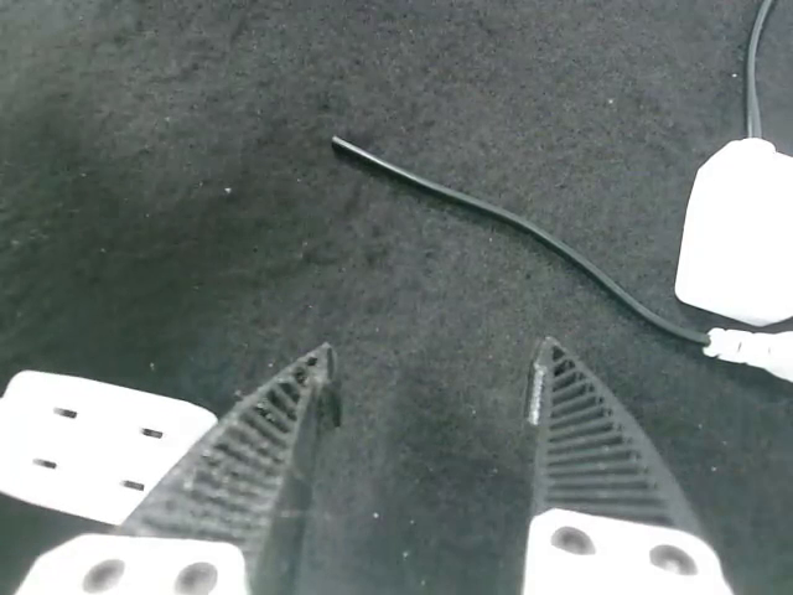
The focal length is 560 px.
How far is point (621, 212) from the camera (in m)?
0.17
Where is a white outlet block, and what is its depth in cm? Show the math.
Pixel: (87, 446)
Edge pixels: (83, 517), (113, 386)
Size in the image = √((113 - 83)² + (517 - 386)²) = 134 px
True size ≈ 3.0 cm
Distance = focal length × true size / size in the image = 560 × 3.0 / 134 = 12.5 cm
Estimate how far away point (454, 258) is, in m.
0.17
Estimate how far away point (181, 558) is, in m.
0.07
